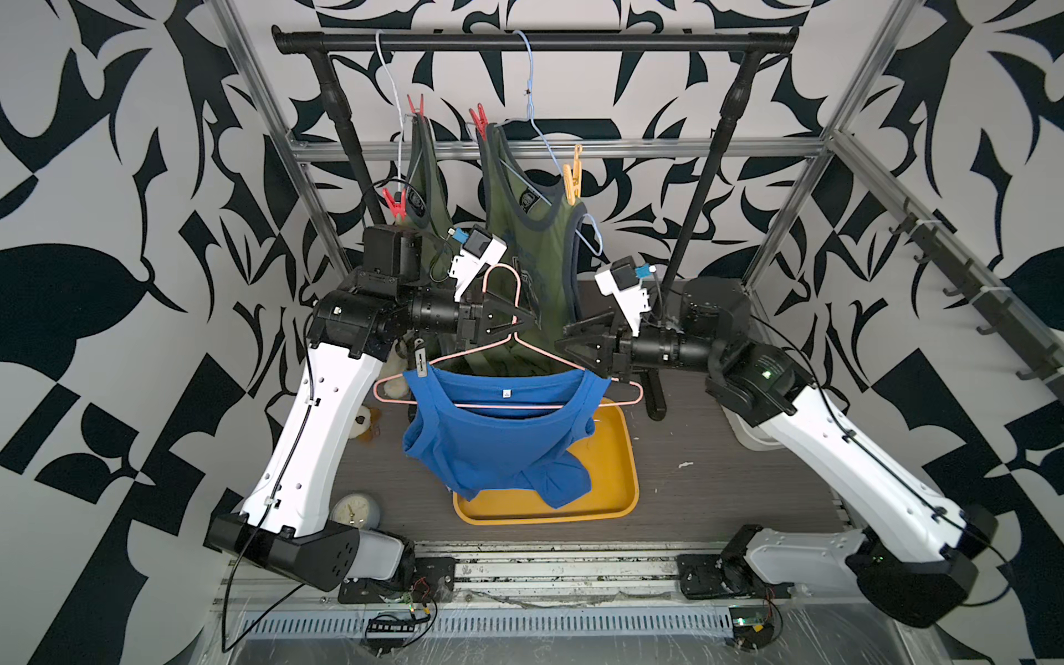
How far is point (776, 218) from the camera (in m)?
1.11
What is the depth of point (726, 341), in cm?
46.1
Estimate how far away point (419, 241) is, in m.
0.51
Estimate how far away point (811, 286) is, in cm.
101.6
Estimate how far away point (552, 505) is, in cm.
83.3
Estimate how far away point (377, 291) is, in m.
0.49
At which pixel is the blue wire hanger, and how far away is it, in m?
(589, 230), 1.158 m
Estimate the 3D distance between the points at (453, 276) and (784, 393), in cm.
39.9
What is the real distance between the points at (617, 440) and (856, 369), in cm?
51.9
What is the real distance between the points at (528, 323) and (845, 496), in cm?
39.9
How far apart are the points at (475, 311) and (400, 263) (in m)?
0.10
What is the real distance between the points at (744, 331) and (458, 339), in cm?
33.2
